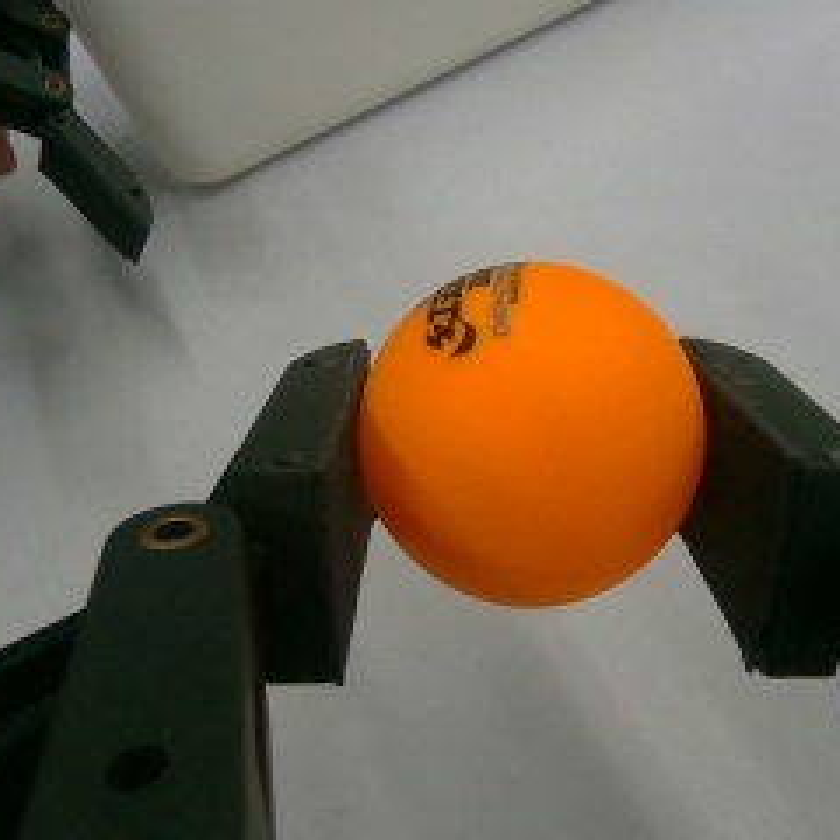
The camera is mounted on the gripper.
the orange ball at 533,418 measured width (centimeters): 4.0
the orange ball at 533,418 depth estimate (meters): 0.082
